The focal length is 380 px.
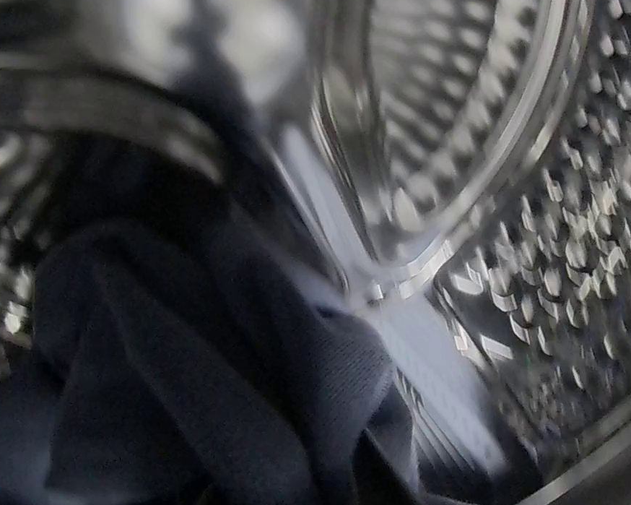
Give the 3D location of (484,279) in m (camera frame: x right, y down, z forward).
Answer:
(0.139, 0.023, 0.295)

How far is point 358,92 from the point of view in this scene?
0.620 feet

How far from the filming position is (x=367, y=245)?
27.2cm

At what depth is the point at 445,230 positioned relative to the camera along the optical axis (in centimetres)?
31.3

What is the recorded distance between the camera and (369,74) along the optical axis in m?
0.184

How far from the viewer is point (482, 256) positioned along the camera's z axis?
0.982 feet

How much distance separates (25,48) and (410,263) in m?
0.296

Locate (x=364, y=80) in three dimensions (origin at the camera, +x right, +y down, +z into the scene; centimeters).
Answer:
(2.6, -9.0, 18.5)

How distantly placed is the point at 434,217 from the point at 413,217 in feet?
0.077

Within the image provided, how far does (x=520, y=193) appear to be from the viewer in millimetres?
276

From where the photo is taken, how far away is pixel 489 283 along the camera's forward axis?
29.1 cm

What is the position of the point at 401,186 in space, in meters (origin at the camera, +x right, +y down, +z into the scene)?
(0.063, -0.048, 0.266)

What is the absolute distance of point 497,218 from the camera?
29.1 cm

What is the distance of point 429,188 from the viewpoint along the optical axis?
0.285 meters
